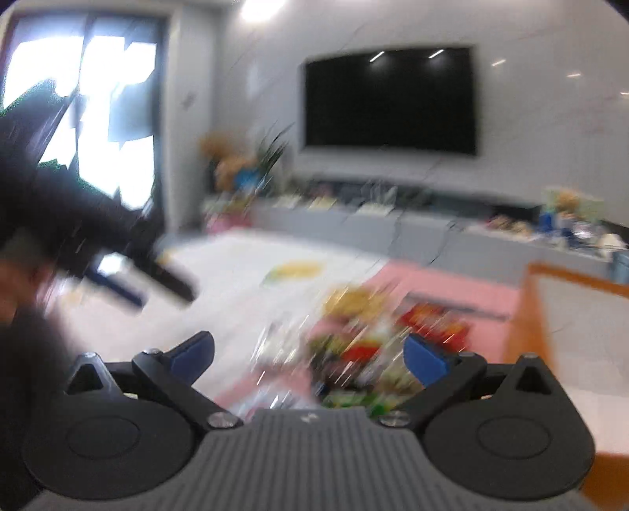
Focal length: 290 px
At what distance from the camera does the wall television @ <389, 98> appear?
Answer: Roughly 1507 mm.
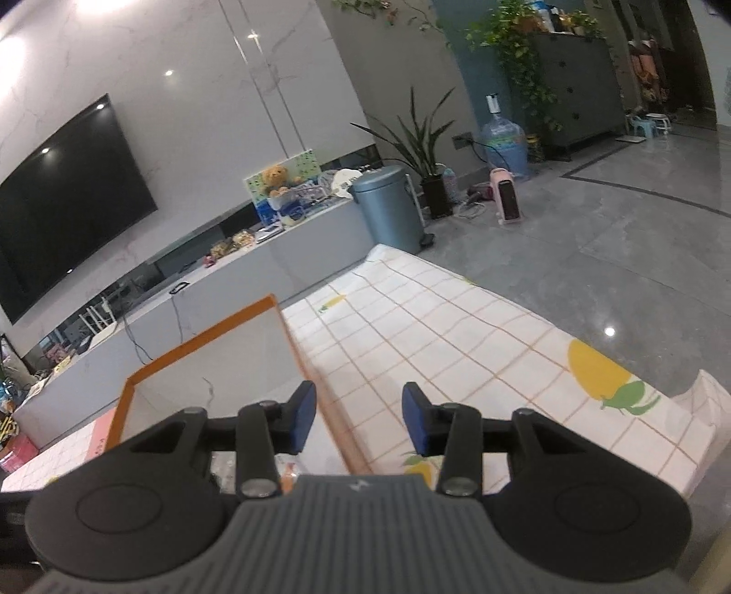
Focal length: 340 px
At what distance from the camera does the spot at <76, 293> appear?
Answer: Roughly 1356 mm.
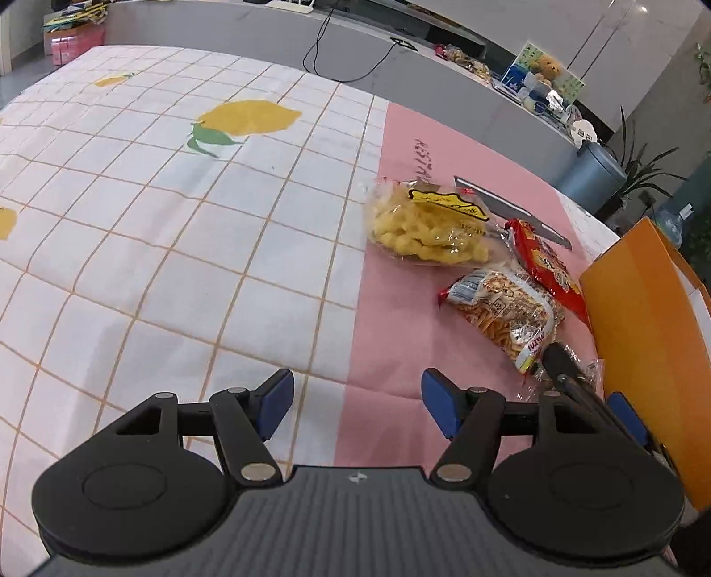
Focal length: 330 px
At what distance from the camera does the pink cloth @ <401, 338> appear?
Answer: Roughly 203 mm.
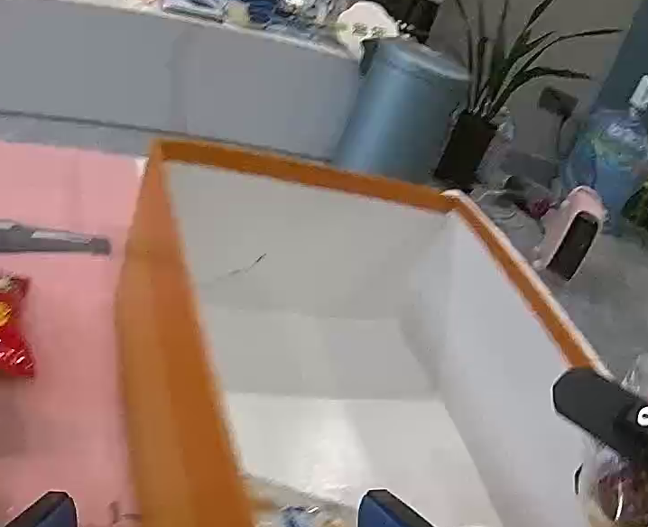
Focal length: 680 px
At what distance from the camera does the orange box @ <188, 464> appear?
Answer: Roughly 225 mm.
